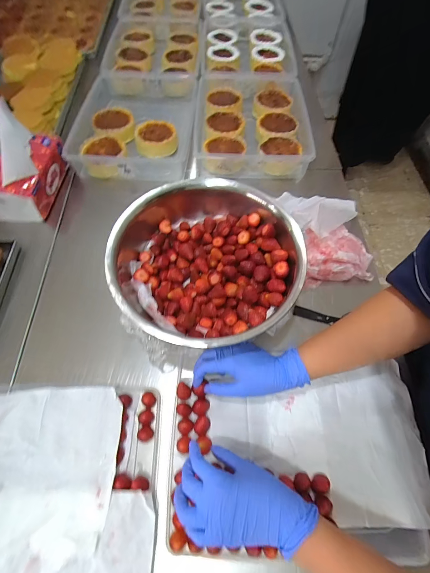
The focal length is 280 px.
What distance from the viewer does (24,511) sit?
0.357m

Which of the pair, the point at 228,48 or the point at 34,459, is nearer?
the point at 34,459

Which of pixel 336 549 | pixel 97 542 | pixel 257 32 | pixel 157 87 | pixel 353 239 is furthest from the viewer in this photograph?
pixel 257 32

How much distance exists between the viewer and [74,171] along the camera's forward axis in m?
0.679

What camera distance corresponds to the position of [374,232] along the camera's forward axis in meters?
1.666

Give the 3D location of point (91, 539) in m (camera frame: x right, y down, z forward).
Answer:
(-0.153, 0.315, 0.345)

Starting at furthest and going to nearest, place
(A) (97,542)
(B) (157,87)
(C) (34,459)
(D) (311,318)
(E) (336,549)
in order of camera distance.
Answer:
(B) (157,87) → (D) (311,318) → (C) (34,459) → (A) (97,542) → (E) (336,549)

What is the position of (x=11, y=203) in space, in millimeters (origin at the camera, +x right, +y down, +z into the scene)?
(-421, -172, 574)

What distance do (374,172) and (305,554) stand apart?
217.1cm

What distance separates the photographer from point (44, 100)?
742 mm

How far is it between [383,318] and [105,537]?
45.6 cm

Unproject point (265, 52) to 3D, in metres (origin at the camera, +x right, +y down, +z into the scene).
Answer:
(0.175, -0.816, 0.966)

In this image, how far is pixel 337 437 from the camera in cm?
42.6

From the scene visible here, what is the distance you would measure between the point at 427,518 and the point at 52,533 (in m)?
0.497

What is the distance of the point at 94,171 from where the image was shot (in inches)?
26.06

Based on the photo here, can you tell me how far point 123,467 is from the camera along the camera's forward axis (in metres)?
0.406

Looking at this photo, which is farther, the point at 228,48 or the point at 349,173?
the point at 349,173

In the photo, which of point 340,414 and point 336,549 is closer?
point 336,549

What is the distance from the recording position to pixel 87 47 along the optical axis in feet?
2.972

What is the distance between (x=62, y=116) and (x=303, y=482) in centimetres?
100.7

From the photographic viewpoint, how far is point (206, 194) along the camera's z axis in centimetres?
60.9

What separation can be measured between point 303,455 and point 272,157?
605 mm

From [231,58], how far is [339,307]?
88.0 cm
